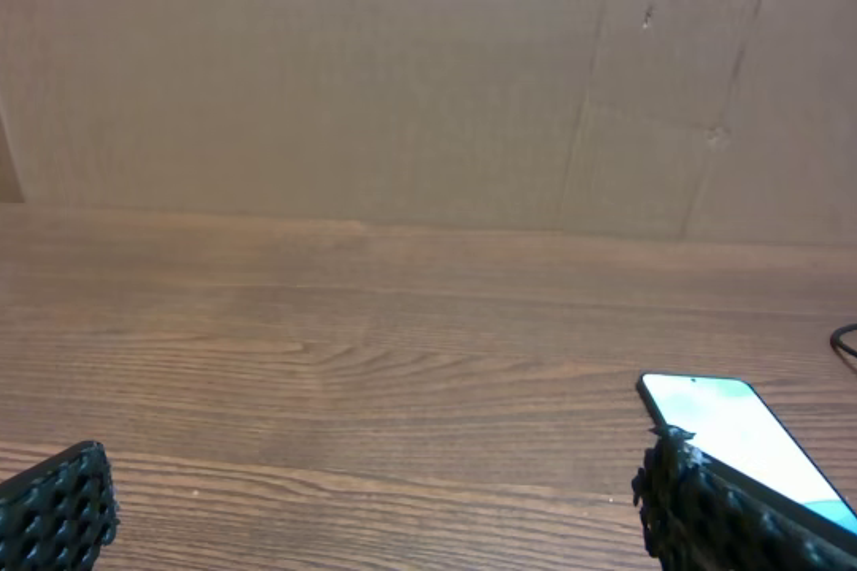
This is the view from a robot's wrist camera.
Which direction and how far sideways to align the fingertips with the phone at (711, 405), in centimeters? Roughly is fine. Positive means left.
-23
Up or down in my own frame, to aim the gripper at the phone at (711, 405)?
down
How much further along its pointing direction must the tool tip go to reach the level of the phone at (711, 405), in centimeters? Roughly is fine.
20
